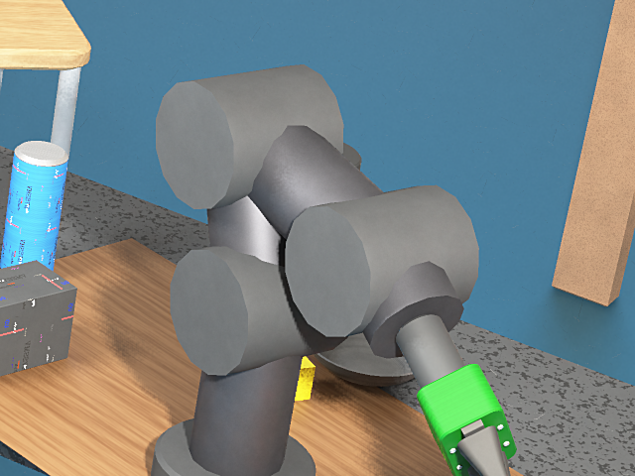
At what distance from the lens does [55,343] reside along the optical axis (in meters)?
2.587

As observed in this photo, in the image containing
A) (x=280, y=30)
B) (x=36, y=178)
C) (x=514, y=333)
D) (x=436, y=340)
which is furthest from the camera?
(x=280, y=30)

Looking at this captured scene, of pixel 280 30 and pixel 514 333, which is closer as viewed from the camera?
pixel 514 333

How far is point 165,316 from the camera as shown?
8.914 ft

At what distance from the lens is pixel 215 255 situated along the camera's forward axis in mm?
2303

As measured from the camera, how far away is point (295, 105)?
2.307 m

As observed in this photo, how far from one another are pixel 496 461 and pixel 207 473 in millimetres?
343

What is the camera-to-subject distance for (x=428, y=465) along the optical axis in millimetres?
2536

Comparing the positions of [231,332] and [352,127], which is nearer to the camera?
[231,332]

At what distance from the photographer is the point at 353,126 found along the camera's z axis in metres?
4.850

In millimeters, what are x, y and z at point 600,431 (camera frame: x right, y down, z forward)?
(272, 186, 2649)

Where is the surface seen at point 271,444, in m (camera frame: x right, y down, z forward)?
(-0.040, 0.178, 2.384)

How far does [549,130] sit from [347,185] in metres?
2.746

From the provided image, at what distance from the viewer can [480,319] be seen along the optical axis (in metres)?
4.246

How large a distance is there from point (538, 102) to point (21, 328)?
2.656m

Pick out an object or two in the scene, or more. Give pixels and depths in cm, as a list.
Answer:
- can (34, 204): 269.4 cm

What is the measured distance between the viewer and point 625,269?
4498 millimetres

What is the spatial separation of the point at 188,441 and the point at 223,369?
13.8 centimetres
